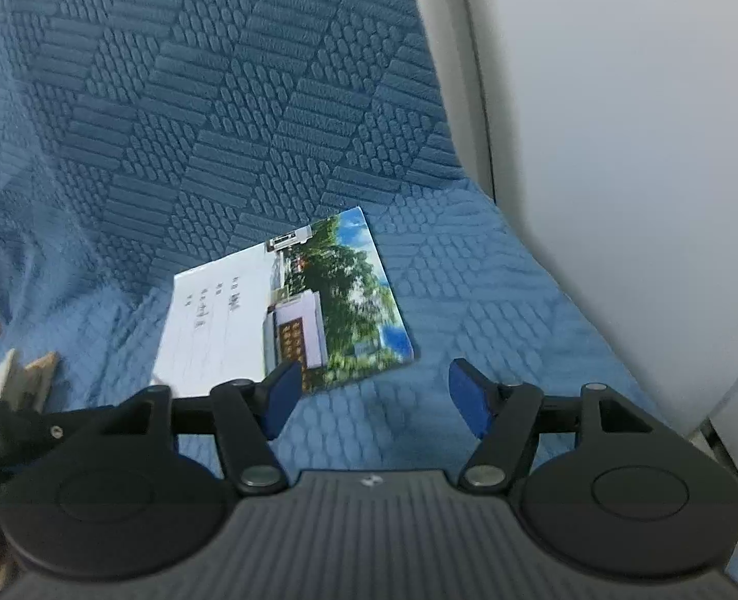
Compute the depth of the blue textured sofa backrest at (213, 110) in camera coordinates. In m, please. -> About 0.286 m.
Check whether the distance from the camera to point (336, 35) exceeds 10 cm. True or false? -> true
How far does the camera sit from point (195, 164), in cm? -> About 30.5 cm from the camera.
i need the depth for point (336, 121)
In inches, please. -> Somewhere near 11.8 in.
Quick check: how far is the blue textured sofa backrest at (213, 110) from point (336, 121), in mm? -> Looks like 111 mm.
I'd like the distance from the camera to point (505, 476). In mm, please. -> The depth is 57 mm.
